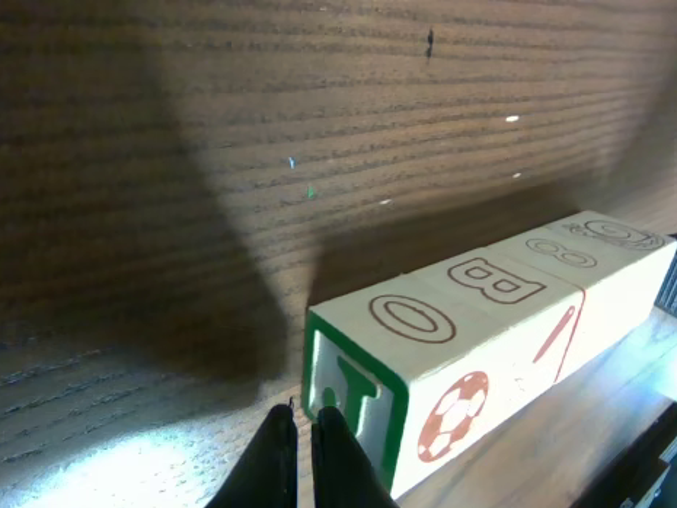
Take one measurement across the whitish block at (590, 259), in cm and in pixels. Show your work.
Actual size ≈ 3.8 cm
Edges: (568, 217), (628, 329)
Apparent size = √((628 - 568)² + (329 - 217)²) = 127 px
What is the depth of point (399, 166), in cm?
9.9
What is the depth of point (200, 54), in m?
0.066
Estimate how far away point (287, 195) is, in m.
0.084
